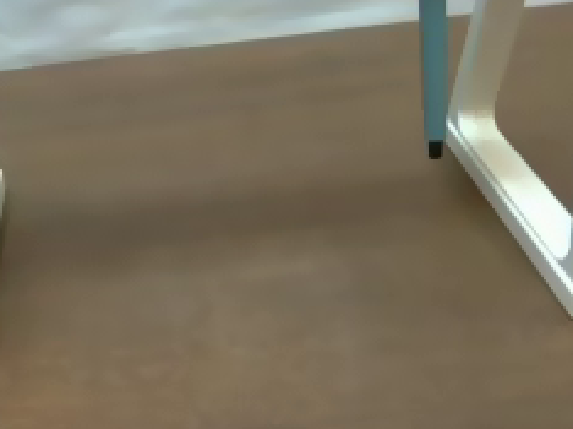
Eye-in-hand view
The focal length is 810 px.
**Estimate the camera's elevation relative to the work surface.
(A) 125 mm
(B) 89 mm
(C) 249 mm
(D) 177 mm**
C

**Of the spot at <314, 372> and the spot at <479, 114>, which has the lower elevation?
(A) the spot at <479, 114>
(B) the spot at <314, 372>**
B

